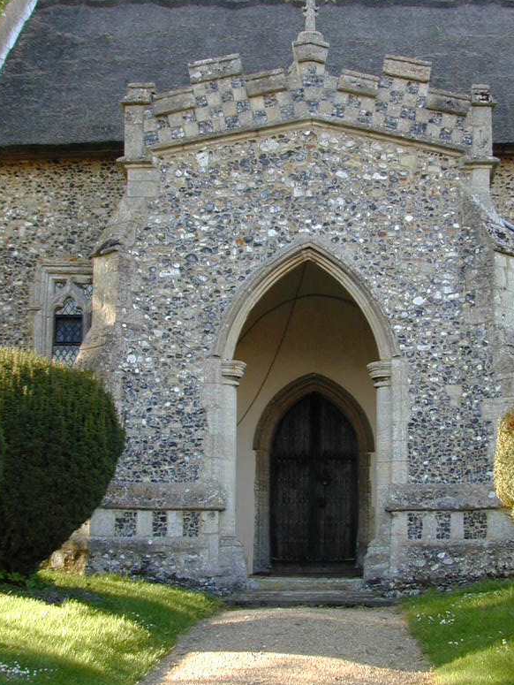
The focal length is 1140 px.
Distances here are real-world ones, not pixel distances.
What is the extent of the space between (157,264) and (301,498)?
17.2 feet

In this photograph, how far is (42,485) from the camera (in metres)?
11.2

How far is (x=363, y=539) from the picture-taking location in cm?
1672

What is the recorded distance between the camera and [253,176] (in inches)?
555

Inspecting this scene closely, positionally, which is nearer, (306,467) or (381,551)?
(381,551)

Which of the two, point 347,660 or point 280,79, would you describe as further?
point 280,79

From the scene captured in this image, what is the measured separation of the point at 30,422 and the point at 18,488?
64cm

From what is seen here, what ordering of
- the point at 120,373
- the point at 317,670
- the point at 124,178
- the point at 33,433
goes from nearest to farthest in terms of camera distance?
the point at 317,670 < the point at 33,433 < the point at 120,373 < the point at 124,178

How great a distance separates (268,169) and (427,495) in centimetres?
439

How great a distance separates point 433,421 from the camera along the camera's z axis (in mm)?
13413

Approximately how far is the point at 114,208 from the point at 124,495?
4.99 meters

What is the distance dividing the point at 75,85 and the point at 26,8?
3.27 metres

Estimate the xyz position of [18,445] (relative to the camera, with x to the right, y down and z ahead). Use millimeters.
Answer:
(-2305, 1001, 11167)

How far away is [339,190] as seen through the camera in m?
14.0

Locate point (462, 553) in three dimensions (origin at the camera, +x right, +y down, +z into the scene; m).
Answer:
(2.34, 2.40, 13.00)

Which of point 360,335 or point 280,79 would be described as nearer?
point 280,79

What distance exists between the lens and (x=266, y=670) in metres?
8.63

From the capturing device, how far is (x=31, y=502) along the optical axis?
36.5 ft

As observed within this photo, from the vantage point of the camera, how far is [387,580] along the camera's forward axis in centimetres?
1298

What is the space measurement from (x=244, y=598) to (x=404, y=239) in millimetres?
4662

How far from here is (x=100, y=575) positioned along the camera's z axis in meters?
13.0

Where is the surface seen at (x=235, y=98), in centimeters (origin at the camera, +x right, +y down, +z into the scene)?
(-27, -304, 1426)

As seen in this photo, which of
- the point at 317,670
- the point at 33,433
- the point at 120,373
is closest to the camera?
the point at 317,670
